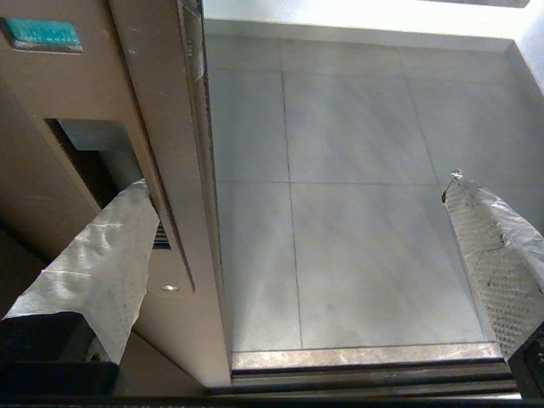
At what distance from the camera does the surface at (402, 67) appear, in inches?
69.3in

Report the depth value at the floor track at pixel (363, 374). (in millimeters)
1082mm

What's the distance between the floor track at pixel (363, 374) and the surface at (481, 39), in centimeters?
172.7cm

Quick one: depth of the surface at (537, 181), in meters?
1.511m

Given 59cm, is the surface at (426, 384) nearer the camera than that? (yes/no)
no

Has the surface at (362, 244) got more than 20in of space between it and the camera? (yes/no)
yes

